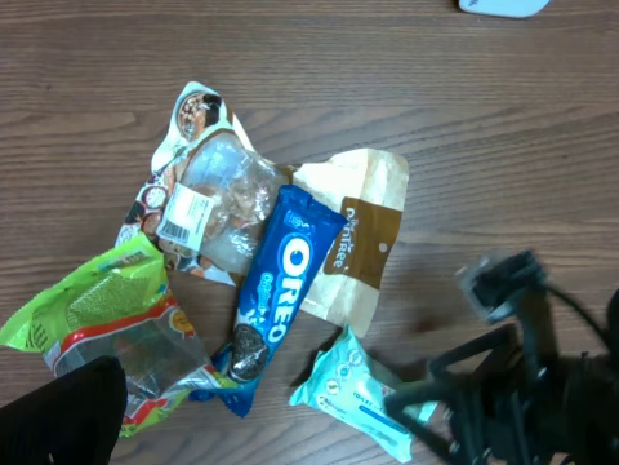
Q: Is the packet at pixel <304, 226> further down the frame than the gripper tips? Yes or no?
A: no
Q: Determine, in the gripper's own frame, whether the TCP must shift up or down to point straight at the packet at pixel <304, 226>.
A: down
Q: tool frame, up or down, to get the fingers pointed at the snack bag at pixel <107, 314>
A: down
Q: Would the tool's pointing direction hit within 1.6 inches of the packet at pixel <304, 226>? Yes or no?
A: no
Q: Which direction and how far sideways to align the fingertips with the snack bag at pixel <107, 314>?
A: 6.8 inches left
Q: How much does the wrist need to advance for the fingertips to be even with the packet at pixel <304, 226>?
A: 8.5 inches
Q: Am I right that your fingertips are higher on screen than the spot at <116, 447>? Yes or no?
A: yes
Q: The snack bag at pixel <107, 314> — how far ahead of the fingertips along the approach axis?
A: 7.1 inches
